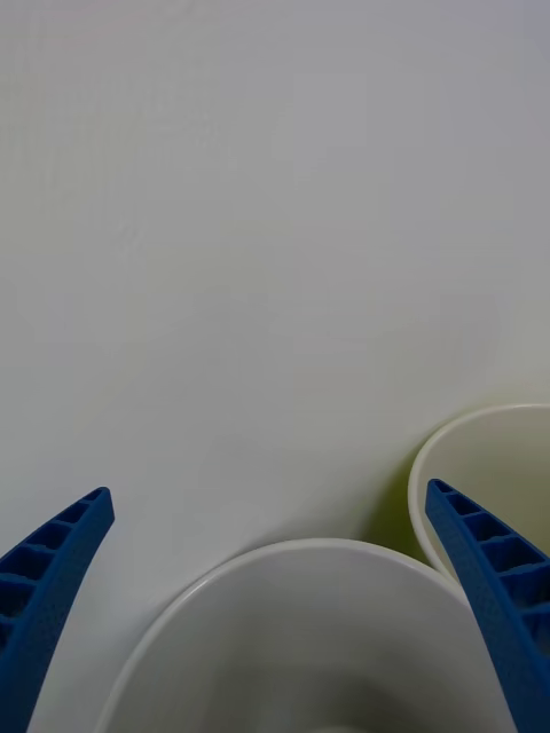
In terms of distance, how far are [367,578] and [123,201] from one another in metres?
0.242

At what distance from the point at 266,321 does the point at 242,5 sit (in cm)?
13.3

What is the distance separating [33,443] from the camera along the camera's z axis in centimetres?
18.6

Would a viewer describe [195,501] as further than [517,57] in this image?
No

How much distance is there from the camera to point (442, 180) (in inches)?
10.36

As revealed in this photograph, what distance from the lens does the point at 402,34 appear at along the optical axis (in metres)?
0.223

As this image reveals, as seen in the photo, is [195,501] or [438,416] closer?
[195,501]

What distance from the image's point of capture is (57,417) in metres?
0.188

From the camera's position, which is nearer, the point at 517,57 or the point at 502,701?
the point at 502,701

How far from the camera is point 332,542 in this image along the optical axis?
27.2 centimetres

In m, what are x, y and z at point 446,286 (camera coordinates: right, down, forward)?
(0.113, -0.054, 0.293)

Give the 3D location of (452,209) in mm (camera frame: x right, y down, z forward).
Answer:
(109, -98, 274)

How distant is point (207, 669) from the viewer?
0.897ft

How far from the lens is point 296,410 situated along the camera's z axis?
26.0 centimetres

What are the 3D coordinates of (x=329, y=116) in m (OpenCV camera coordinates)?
(0.027, -0.122, 0.215)

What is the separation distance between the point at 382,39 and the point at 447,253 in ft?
0.407

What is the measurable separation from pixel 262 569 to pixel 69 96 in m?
0.256

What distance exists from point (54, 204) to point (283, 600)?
25.4cm

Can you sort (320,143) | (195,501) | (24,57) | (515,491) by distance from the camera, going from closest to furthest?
(24,57) → (320,143) → (195,501) → (515,491)

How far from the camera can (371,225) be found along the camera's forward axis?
9.68 inches

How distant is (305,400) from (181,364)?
8.1 centimetres

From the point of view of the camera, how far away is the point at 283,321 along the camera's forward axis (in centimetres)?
23.5

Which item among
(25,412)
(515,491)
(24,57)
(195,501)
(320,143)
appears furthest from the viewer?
(515,491)
